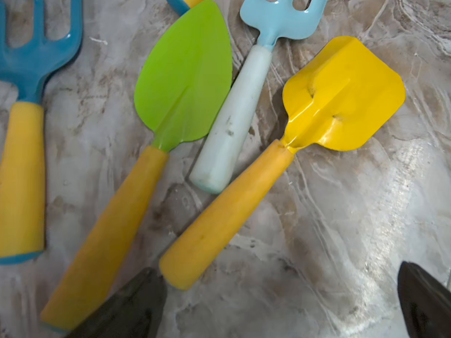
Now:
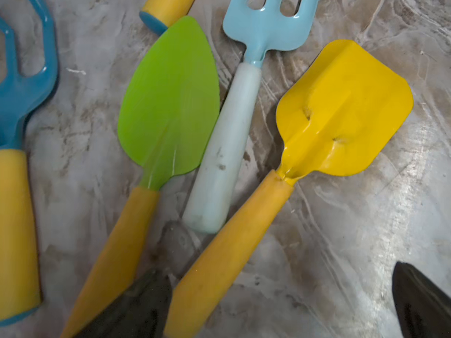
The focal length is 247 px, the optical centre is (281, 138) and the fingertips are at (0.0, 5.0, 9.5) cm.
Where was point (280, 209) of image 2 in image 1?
[281, 175]
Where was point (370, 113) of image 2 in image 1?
[367, 98]
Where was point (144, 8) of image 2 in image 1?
out of view
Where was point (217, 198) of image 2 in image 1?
[224, 160]
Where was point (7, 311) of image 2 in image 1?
[13, 249]
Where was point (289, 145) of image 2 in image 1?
[293, 119]
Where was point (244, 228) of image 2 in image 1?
[247, 188]
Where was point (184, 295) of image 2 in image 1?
[186, 243]
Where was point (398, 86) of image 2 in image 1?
[393, 80]
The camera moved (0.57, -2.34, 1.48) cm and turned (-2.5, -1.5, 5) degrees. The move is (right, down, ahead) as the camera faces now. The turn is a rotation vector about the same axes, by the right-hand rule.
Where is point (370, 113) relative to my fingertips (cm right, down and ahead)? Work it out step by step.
Same point in image 1: (367, 98)
Lens distortion: small
Without the rotation = (367, 98) rotated by (2.5, 1.5, -5) degrees = (371, 79)
Disparity in y = 79 - 113 = -34 px
Pixels from centre = 79 - 138 = -59 px
Depth = (focal length * move down - pixels from centre * move ahead) / disparity = (247 * (-2.34) - (-59) * 1.48) / (-34) = (-577.98 - (-87.32)) / (-34) = -490.66 / (-34) = 14.4 cm
Right of the camera = (x - centre x) * depth / focal length = (370 - 281) * 14.4 / 247 = 5.2 cm
Down from the camera = (y - centre y) * depth / focal length = (113 - 138) * 14.4 / 247 = -1.5 cm
Offset = (right, down, depth) - fingertips = (5.2, -1.5, 14.4) - (0.0, 5.0, 9.5) = (5.2, -6.5, 4.9) cm
Would closing now pinch that exact spot? no
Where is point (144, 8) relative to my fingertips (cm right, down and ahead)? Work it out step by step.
Same point in image 1: out of view, so can't triangulate
Depth: about 17.0 cm
Right of the camera: about -9.4 cm
Down from the camera: about -8.4 cm
Offset = (right, down, depth) - fingertips = (-9.4, -8.4, 17.0) - (0.0, 5.0, 9.5) = (-9.4, -13.4, 7.5) cm
Would closing now pinch that exact spot? no
